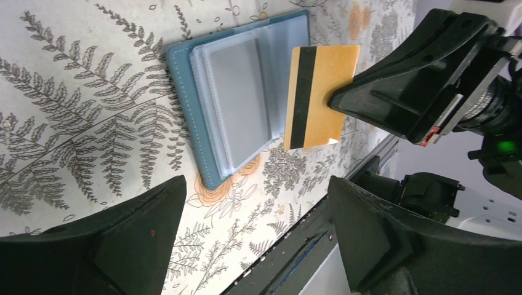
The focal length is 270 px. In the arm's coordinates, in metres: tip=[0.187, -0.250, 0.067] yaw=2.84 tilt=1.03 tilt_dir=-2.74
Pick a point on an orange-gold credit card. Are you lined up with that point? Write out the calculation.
Orange-gold credit card: pixel (323, 66)
Spot straight below the gripper: (194, 163)
Error right in the image ≈ 0.079 m
Error up in the image ≈ 0.065 m
Image right, in the arm's axes = (cos(yaw), sin(yaw)) = (cos(2.84), sin(2.84)) = (-0.955, 0.297)
Image up, in the arm's axes = (-sin(yaw), cos(yaw)) = (-0.297, -0.955)
Move = error right × image right + error up × image up = 0.079 × (-0.955, 0.297) + 0.065 × (-0.297, -0.955) = (-0.095, -0.039) m
Target = tip + move = (0.187, -0.250) + (-0.095, -0.039) = (0.092, -0.289) m
Length of the move = √((-0.095)² + (-0.039)²) = 0.103 m
Lined up (within 0.02 m)? 0.103 ≥ 0.02, so no
